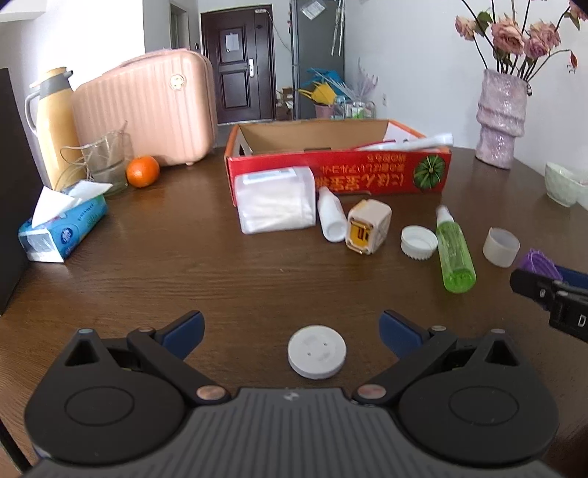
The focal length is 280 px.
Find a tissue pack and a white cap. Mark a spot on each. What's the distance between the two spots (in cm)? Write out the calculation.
Tissue pack: pixel (56, 238), depth ≈ 25.7 cm
White cap: pixel (317, 350), depth ≈ 17.8 cm
Offset across the image ≈ 33.2 cm
Depth offset = 25.7 - 17.8 = 7.9 cm
Straight-line distance = √(offset across the image² + depth offset²) = √(33.2² + 7.9²) = 34.1 cm
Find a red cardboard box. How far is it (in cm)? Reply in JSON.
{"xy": [323, 155], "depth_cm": 32.7}
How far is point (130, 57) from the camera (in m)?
1.817
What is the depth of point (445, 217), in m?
0.281
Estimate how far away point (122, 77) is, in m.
0.368
